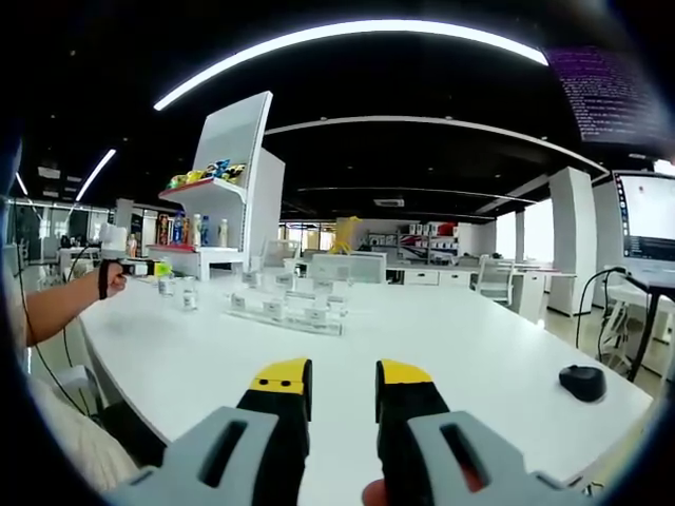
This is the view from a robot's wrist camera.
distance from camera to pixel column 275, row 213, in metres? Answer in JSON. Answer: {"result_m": 3.751}
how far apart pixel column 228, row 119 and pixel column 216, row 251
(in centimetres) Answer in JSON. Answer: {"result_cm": 112.2}
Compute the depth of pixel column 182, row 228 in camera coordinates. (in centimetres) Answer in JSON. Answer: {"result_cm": 110.2}
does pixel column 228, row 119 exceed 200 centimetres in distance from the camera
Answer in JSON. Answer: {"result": false}
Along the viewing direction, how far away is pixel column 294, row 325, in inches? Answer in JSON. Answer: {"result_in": 19.2}
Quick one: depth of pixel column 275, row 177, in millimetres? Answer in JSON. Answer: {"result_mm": 3686}
